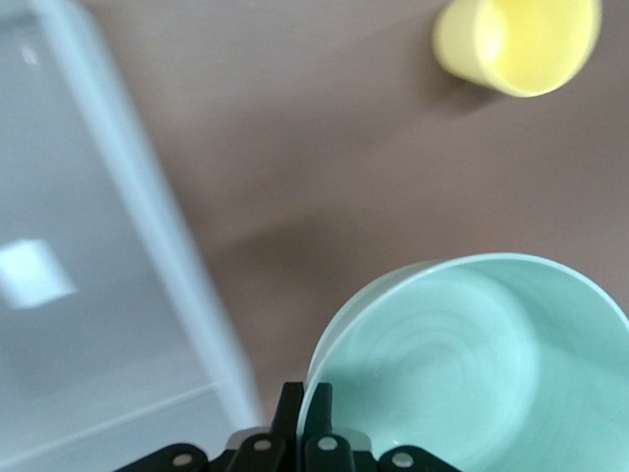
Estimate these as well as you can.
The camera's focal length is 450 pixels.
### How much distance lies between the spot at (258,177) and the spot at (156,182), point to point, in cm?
I'd say 7.1 centimeters.

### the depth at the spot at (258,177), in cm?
Its depth is about 33.3 centimeters.

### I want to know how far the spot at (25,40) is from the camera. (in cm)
Around 27.8 centimeters.

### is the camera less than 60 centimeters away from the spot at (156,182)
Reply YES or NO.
YES

